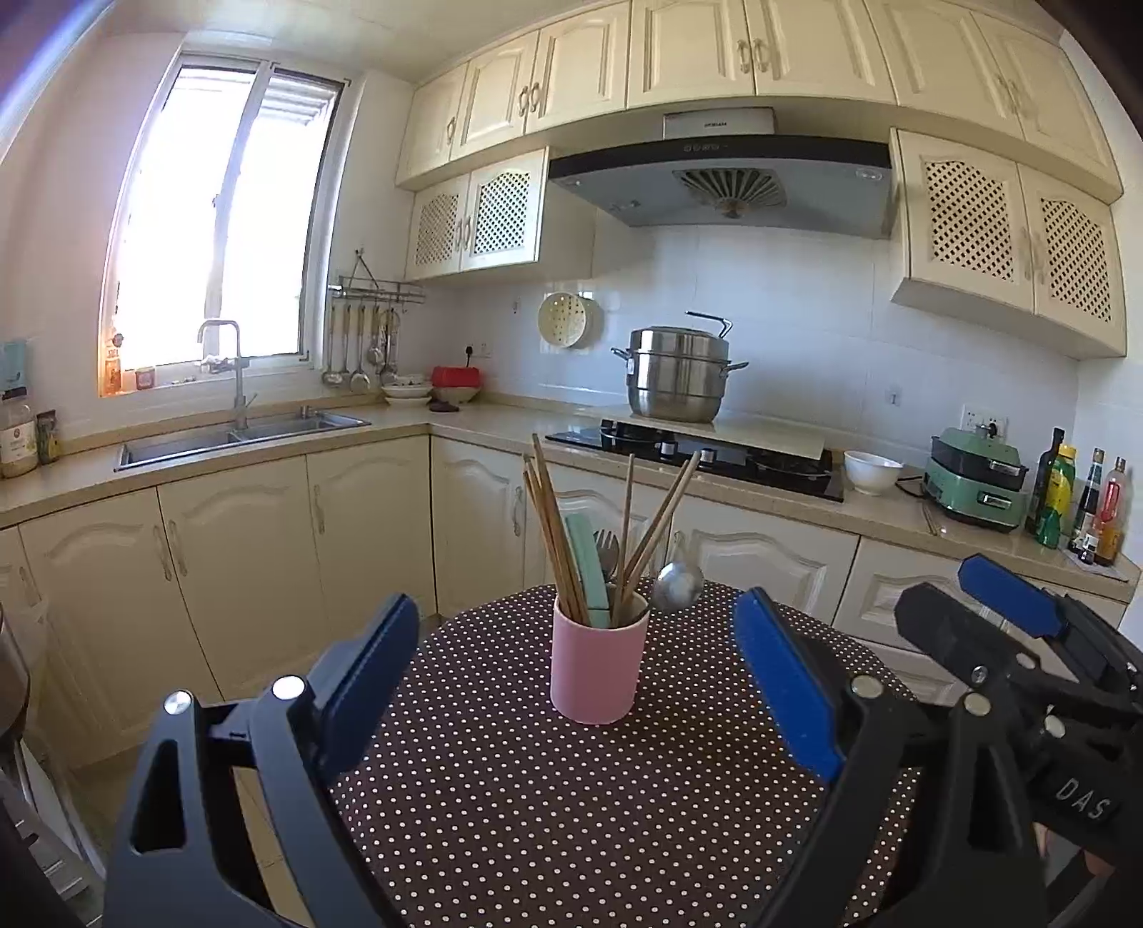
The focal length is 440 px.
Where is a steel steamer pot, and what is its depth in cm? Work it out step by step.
Position in the image: (677, 375)
Edges: (626, 386), (734, 362)
Apparent size = √((734 − 626)² + (386 − 362)²) = 111 px
Real size ≈ 30.3 cm
Distance = focal length × real size / apparent size = 440 × 30.3 / 111 = 120.1 cm
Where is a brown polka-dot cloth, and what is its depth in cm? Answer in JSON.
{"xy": [572, 807], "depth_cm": 26.2}
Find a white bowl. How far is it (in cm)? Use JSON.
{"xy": [872, 472], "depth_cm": 82.5}
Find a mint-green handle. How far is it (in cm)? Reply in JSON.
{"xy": [588, 568], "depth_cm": 38.8}
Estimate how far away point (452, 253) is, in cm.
152.5
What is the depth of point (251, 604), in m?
0.898
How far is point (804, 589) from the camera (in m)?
0.802
